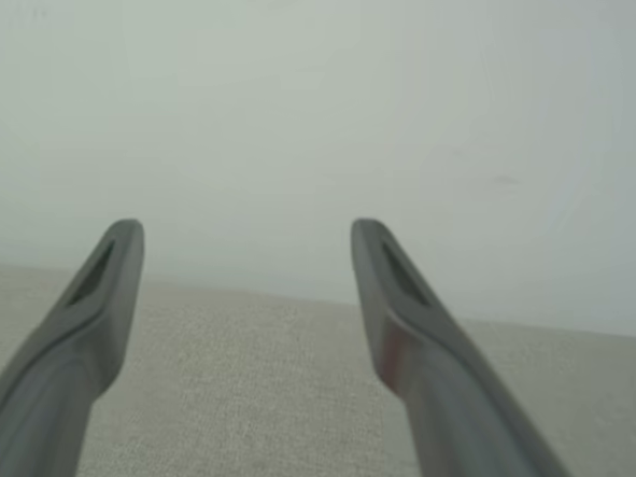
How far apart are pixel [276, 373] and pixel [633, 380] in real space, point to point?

25.5 cm

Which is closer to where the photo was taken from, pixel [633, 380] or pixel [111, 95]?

pixel [633, 380]

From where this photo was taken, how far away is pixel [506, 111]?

57.9 cm

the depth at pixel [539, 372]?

40.9 cm

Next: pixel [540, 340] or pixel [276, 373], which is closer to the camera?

pixel [276, 373]

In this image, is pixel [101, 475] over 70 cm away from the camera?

no

